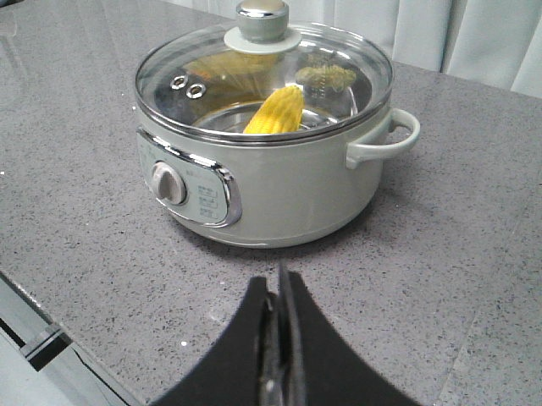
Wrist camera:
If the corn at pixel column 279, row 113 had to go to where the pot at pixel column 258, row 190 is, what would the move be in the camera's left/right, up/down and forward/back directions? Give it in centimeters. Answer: Left 2.0 centimetres, down 8.0 centimetres, back 9.5 centimetres.
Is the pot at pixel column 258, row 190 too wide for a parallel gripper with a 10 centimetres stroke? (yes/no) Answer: Yes.
